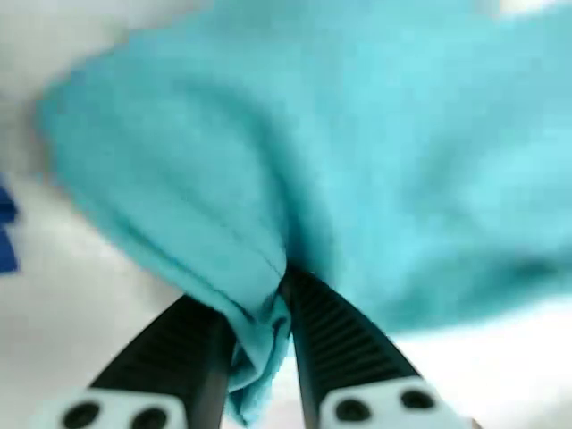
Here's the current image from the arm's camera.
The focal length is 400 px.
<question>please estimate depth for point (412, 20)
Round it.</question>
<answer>Approximately 10 cm</answer>
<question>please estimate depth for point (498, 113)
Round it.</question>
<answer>Approximately 12 cm</answer>
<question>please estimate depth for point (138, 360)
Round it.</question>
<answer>Approximately 9 cm</answer>
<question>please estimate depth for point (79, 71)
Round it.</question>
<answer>Approximately 10 cm</answer>
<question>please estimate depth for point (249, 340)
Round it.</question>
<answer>Approximately 12 cm</answer>
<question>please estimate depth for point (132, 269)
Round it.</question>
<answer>Approximately 15 cm</answer>
